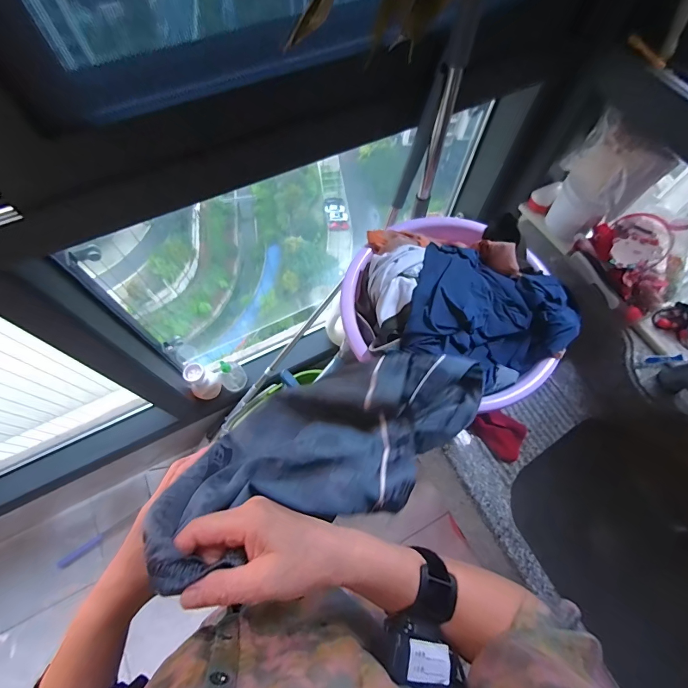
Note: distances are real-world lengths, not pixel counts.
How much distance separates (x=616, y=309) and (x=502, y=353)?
374mm

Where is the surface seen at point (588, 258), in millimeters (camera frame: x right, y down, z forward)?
(563, -196, 825)

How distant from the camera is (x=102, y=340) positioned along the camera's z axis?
86.6cm

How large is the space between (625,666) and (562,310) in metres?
0.781

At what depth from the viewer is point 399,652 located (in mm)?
274

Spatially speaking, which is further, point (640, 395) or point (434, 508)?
point (434, 508)

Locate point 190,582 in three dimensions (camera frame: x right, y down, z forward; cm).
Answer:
(-11.1, 17.2, 25.7)

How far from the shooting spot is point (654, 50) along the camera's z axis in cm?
63.3

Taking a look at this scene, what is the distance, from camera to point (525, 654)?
25.7 centimetres

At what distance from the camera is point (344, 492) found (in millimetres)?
399

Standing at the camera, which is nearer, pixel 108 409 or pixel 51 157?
pixel 51 157

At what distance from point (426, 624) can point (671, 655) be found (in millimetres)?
810

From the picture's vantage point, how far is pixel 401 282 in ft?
2.002

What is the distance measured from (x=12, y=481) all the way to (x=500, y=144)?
5.853 ft

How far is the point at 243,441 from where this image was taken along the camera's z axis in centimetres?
49.0

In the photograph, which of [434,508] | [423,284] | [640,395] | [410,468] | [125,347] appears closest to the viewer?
[410,468]

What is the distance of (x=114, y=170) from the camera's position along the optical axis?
0.485 metres

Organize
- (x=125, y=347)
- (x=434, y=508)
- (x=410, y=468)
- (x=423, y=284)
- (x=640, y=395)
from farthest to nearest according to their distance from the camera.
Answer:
(x=434, y=508) → (x=125, y=347) → (x=640, y=395) → (x=423, y=284) → (x=410, y=468)

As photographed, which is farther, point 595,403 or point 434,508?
point 434,508

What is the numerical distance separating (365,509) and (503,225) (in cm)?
56.4

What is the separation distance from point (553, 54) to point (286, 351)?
3.208 feet

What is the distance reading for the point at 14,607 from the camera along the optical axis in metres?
1.367

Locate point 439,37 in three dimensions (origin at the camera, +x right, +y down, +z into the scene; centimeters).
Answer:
(13.2, -42.2, 49.4)
